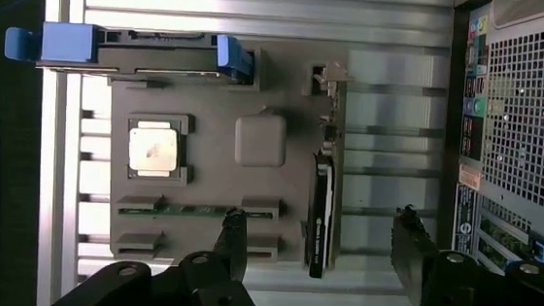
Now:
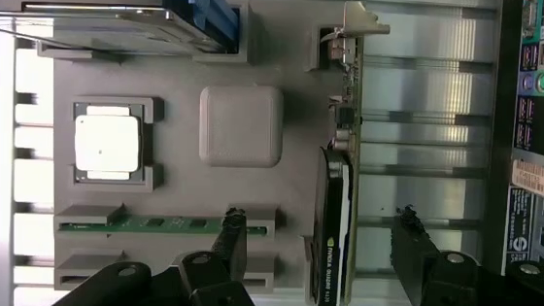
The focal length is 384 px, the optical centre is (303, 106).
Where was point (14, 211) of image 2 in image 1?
[78, 200]
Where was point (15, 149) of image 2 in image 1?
[80, 153]
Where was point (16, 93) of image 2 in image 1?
[81, 110]
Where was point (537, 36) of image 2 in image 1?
[475, 71]
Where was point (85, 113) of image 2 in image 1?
[136, 126]
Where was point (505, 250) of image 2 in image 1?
[454, 232]
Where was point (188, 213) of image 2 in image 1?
[213, 202]
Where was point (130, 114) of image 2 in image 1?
[171, 127]
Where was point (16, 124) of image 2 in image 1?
[81, 134]
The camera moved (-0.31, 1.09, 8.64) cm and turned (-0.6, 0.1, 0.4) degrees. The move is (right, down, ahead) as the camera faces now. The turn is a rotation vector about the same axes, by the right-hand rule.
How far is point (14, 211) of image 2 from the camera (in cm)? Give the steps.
In image 1: (78, 200)
Lens distortion: small
Corrected for the turn = (78, 200) rotated by (0.6, -0.1, -0.4) degrees = (78, 197)
Shift in x = 78 - 14 = 64 px
Pixels from centre = 78 - 303 = -225 px
Depth = (focal length × move right - pixels from centre × move ahead) / shift = (384 × (-0.31) - (-225) × 8.64) / 64 = (-119.04 - (-1944)) / 64 = 1824.96 / 64 = 28.5 cm
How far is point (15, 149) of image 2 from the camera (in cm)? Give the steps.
In image 1: (80, 153)
Lens distortion: small
Corrected for the turn = (80, 153) rotated by (0.6, -0.1, -0.4) degrees = (80, 151)
Shift in x = 80 - 15 = 65 px
Pixels from centre = 80 - 303 = -223 px
Depth = (focal length × move right - pixels from centre × move ahead) / shift = (384 × (-0.31) - (-223) × 8.64) / 65 = (-119.04 - (-1926.72)) / 65 = 1807.68 / 65 = 27.8 cm
